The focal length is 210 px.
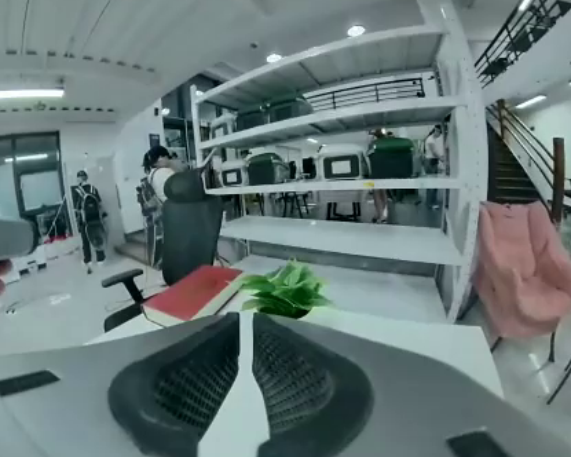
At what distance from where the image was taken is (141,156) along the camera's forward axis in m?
3.814

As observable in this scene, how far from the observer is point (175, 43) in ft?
5.674

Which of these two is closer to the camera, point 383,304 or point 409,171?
point 409,171

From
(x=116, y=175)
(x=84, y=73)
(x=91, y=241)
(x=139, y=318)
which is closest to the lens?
(x=139, y=318)

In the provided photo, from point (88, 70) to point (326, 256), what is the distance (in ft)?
11.935

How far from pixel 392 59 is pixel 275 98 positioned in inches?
35.98

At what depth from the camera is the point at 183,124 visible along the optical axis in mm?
5030

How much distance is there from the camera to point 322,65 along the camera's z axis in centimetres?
123.1

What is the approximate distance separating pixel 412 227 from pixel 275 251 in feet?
4.686

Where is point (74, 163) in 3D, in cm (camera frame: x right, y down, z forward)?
(-363.4, -110.3, 237.8)

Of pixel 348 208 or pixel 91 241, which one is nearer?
pixel 91 241

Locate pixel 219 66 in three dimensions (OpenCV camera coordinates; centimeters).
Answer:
(-182.7, -490.8, 498.8)

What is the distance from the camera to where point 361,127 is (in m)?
1.505

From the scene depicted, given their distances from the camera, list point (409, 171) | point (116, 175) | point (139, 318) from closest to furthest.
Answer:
1. point (139, 318)
2. point (409, 171)
3. point (116, 175)

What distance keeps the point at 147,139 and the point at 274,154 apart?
417.1 centimetres

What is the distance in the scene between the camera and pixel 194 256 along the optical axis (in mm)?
972

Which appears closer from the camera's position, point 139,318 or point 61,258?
point 139,318

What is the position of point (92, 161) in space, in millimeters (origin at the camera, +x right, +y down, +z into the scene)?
(-3490, -1194, 2676)

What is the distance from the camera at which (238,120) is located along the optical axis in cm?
156.6

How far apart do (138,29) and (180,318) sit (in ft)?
9.185

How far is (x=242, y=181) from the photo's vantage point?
69.74 inches

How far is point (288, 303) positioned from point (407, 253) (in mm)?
1124

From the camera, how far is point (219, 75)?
5.083m
